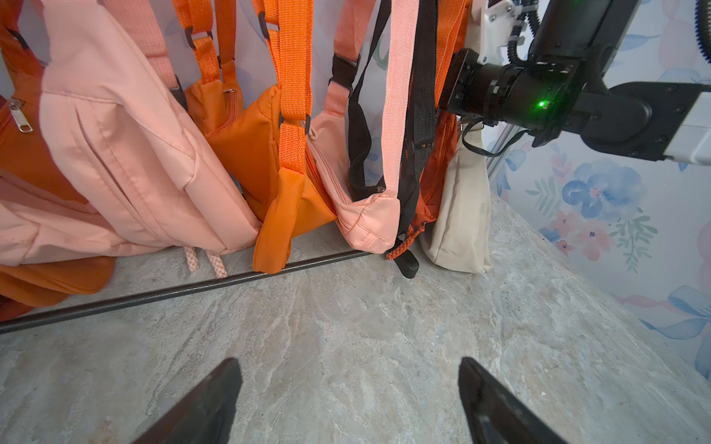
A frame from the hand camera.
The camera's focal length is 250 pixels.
Q: my fingertips and the orange bag at pixel (255, 137), less than 51 cm apart? Write 1 for yes and 0 for no.
A: 1
Q: Relative to the gripper, where exactly is the salmon-pink woven strap at pixel (403, 19): left/right, above/below, ahead/behind, in centimeters?
A: right: 4.5 cm, up: 14.0 cm, forward: 20.1 cm
